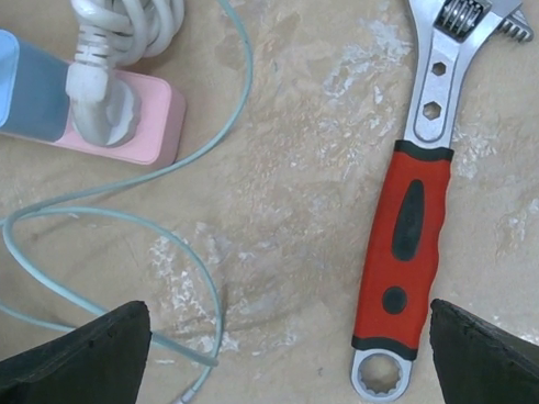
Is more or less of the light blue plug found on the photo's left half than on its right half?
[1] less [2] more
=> [2]
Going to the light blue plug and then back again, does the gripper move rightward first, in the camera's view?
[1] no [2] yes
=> [1]
